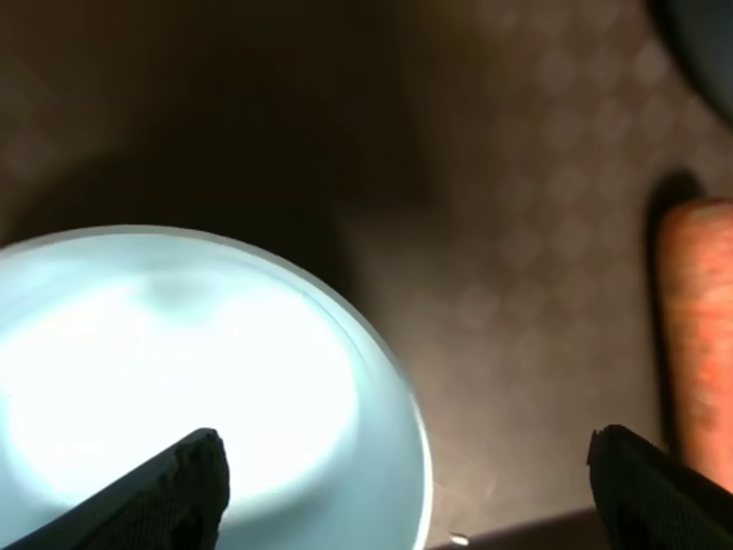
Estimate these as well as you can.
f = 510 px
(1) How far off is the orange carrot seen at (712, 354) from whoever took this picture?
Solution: 14.5 cm
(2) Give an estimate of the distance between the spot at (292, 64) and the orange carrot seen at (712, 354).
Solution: 15.1 cm
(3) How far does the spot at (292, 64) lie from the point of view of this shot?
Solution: 14.3 cm
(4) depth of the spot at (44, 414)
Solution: 14.2 cm
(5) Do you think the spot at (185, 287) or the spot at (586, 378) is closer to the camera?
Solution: the spot at (185, 287)
